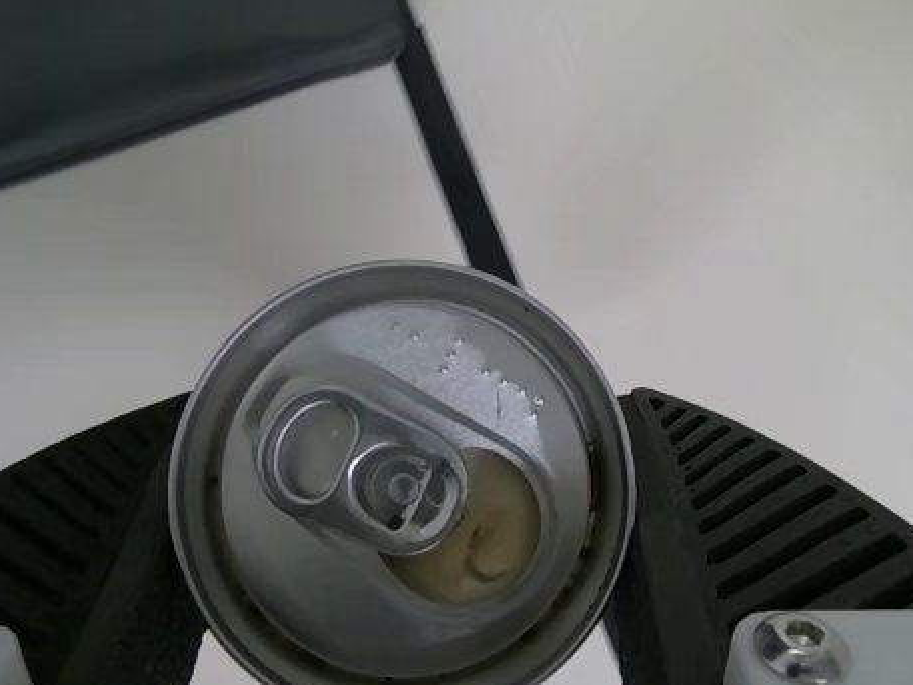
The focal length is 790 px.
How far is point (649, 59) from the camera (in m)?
0.376
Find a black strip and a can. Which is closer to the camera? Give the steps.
Black strip: at (449, 161), depth: about 36.6 cm
Can: at (401, 481), depth: about 9.1 cm
Compare the depths: 9.1 < 36.6
Closer: can
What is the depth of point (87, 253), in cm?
35.6
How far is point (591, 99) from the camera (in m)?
0.372
